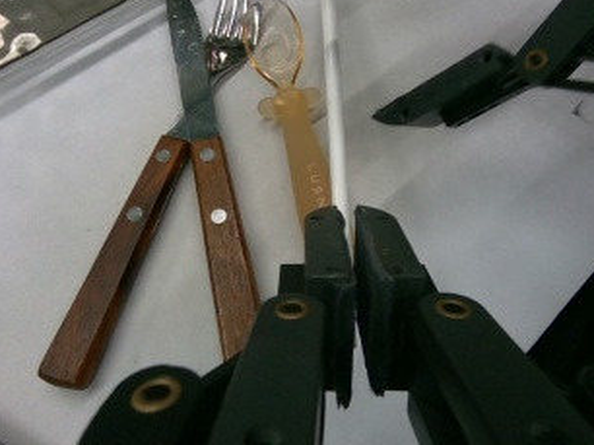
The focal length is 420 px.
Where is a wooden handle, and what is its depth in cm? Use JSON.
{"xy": [76, 350], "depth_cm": 13.6}
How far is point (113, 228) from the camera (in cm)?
15.5
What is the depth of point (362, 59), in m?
0.203
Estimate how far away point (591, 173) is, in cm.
17.5
